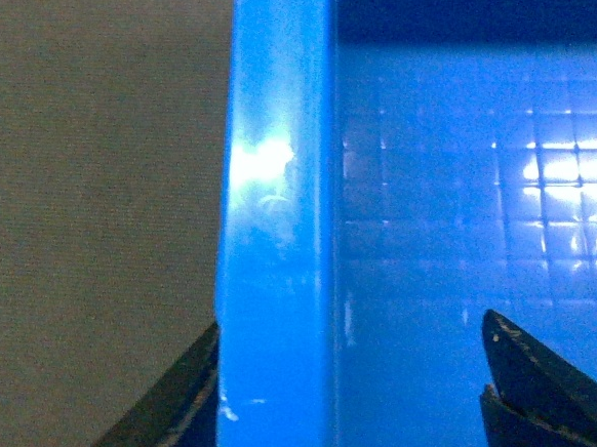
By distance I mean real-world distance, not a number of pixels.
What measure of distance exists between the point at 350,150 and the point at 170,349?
13.7 centimetres

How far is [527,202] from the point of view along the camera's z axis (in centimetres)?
21.1

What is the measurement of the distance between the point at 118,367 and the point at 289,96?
0.626 feet

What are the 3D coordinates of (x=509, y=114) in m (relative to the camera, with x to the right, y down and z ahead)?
(0.115, -0.060, 0.222)

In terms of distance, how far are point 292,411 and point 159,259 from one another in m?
0.17

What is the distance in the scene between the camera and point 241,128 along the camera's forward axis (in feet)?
0.23

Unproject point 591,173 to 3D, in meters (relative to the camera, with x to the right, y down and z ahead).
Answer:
(0.155, -0.026, 0.212)

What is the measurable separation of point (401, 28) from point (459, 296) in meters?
0.15

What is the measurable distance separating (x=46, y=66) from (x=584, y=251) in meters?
0.31

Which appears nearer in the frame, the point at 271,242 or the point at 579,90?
the point at 271,242

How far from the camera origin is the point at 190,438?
6.9cm

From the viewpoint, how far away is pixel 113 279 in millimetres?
223

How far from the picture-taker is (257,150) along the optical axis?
7.1 cm

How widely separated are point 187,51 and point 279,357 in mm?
221

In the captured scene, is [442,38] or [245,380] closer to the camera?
[245,380]

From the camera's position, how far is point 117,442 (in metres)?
0.06

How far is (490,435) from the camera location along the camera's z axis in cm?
8.9

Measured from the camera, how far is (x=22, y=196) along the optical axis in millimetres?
227

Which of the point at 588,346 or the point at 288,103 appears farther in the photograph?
the point at 588,346

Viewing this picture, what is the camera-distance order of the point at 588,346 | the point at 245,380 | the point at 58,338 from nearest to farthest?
the point at 245,380, the point at 588,346, the point at 58,338

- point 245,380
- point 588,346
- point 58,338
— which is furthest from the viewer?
point 58,338

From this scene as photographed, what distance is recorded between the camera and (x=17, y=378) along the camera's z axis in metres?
0.22

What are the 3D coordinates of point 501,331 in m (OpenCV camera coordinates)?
(0.044, 0.024, 0.088)
